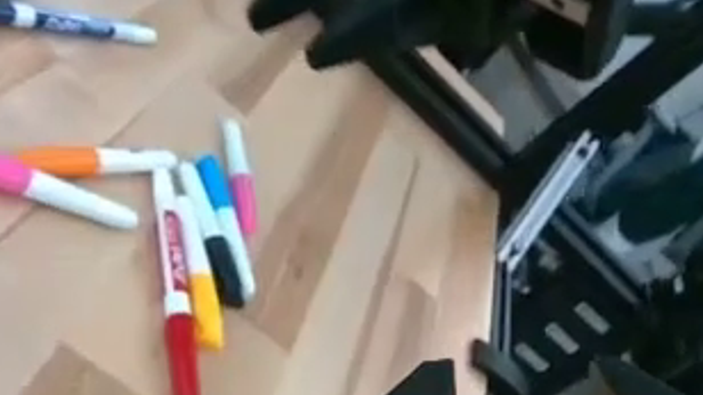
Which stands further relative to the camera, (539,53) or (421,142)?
(421,142)

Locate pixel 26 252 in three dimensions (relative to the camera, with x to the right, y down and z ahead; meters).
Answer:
(-0.129, 0.023, 0.318)

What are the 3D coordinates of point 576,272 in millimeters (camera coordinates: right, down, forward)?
(235, 78, 748)

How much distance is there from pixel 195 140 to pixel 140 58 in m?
0.06

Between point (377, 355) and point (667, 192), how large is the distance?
2180mm

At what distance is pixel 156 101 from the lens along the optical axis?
442mm

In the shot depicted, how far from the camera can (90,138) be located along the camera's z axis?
387 mm

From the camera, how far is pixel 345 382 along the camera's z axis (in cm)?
39.7

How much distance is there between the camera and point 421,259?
0.54m

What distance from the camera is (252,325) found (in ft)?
1.24

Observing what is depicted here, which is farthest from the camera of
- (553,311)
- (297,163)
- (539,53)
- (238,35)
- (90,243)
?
(553,311)

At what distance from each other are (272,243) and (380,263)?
0.09 meters

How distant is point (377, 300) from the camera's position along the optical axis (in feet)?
1.53

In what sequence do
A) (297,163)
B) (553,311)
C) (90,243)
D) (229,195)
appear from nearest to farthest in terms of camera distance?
1. (90,243)
2. (229,195)
3. (297,163)
4. (553,311)

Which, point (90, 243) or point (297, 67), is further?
point (297, 67)

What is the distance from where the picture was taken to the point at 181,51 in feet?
1.62

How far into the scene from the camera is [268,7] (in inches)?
11.70

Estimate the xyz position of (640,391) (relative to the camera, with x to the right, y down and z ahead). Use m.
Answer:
(0.036, 0.024, 0.087)

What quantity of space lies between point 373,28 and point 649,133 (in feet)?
8.86

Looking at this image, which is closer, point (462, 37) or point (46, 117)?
point (462, 37)

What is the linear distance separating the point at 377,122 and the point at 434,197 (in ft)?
0.26

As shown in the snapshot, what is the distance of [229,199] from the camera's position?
412mm

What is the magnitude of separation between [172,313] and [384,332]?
6.09 inches
